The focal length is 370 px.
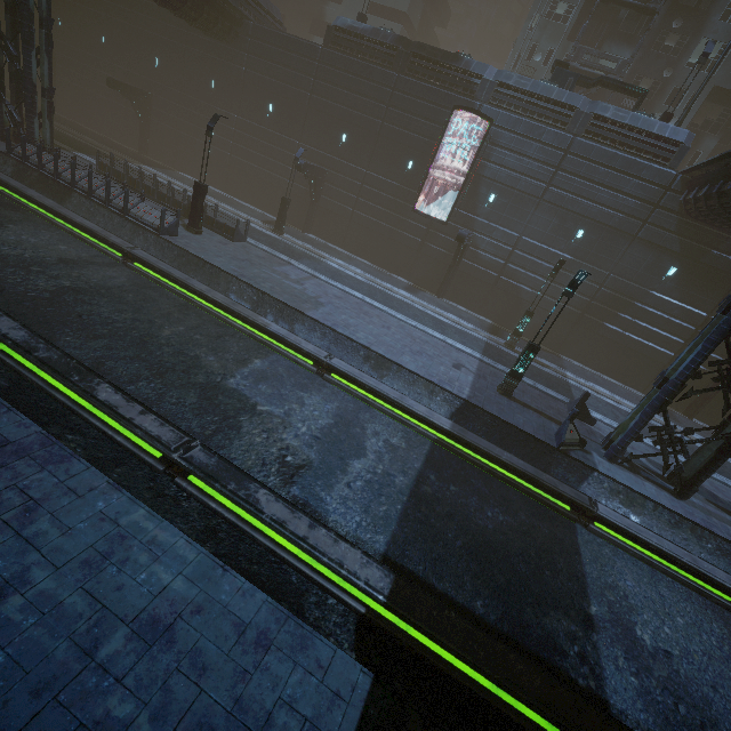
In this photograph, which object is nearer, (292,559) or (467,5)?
(292,559)

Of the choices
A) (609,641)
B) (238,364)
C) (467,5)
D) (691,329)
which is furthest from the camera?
(467,5)

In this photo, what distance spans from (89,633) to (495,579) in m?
7.92

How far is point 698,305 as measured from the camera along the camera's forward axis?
72.7 feet

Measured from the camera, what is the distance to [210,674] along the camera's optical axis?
179 inches

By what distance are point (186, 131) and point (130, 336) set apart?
28456mm

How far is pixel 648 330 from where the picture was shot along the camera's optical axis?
918 inches

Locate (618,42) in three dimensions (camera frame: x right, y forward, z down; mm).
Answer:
(20009, 28906, -25519)

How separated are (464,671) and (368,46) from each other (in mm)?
32729

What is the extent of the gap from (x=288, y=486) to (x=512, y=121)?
82.6 feet

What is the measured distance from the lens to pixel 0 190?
17.2m

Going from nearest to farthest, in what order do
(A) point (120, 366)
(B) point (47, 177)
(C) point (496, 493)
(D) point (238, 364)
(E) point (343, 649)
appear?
(E) point (343, 649), (A) point (120, 366), (C) point (496, 493), (D) point (238, 364), (B) point (47, 177)

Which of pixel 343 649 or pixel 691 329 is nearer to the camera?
pixel 343 649

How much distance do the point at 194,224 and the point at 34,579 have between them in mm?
17912

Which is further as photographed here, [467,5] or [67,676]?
[467,5]

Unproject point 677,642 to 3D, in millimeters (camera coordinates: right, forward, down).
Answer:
(7739, 9055, 6862)

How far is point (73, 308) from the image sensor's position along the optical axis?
1175 centimetres

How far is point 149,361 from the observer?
1089 centimetres

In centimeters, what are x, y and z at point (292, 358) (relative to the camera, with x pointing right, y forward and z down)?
(-274, 1379, -28)

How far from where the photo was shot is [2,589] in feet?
14.8

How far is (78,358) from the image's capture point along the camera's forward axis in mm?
9953

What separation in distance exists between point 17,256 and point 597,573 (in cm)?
2154

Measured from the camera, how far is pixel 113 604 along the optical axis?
4.79 m
